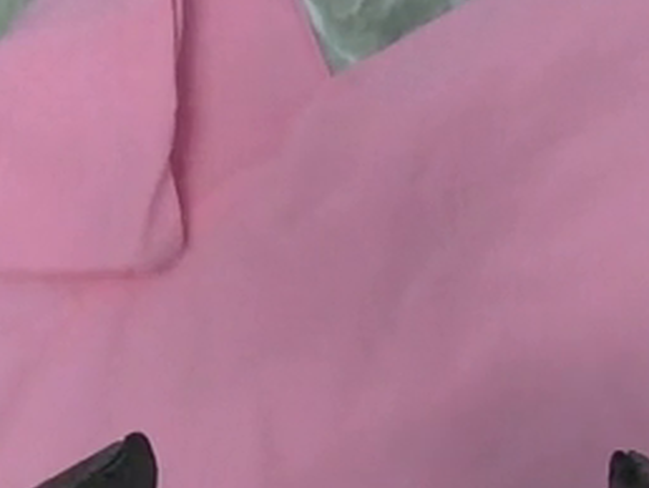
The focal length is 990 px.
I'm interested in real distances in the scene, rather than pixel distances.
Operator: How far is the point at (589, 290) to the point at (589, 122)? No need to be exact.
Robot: Approx. 6 centimetres
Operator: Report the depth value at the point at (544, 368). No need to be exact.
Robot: Approx. 31 centimetres
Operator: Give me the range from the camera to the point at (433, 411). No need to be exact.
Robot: Approx. 31 centimetres
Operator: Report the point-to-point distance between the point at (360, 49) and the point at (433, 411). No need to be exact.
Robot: Approx. 12 centimetres
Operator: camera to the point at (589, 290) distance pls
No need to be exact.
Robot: Approx. 31 centimetres
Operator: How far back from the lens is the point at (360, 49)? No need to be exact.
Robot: Approx. 34 centimetres
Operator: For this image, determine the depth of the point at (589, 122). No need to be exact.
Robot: Approx. 33 centimetres
